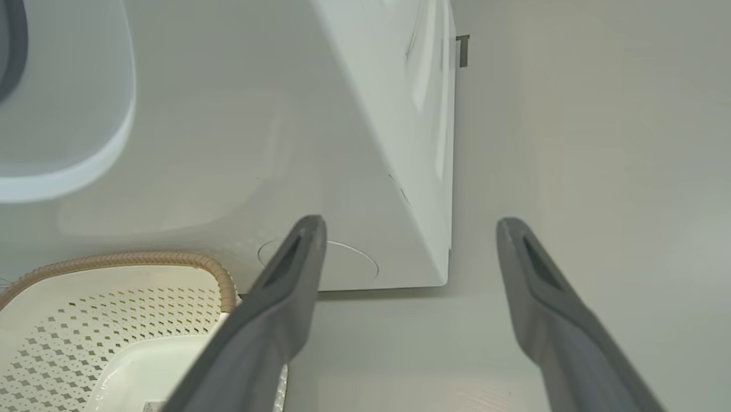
**Would point x=710, y=229 be farther from the viewpoint than point x=357, y=4? Answer yes or no.**
Yes

**Depth estimate for point x=391, y=73, please. Say it as you would aloud.**
Thirty-one centimetres

**Which sits closer to the camera, point x=311, y=42 or point x=558, y=150, in this frame?**
Point x=311, y=42

**What is the true 3D distance from point x=311, y=42 to point x=558, y=150? Say it as you would aloud.**
Forty-one centimetres

**Along the viewing direction, how far away is point x=345, y=401? Say it as you would aloud.**
Forty-two centimetres

**What's the distance from my viewpoint to point x=383, y=5? Say it as you would aloud.**
Thirty-one centimetres

**Between point x=357, y=4 and point x=345, y=401, what's the distance? Say it as you would aloud.**
Thirty-five centimetres

